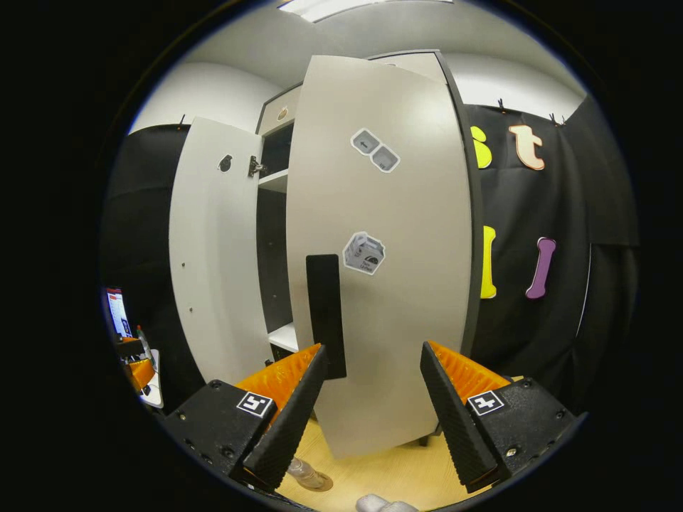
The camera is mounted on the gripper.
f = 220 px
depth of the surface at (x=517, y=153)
55.0 cm.
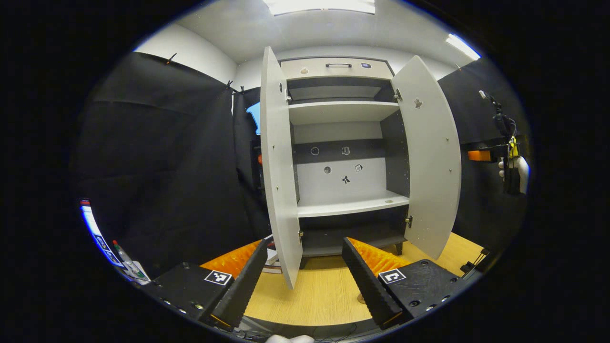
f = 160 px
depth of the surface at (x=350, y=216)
77.3 cm.
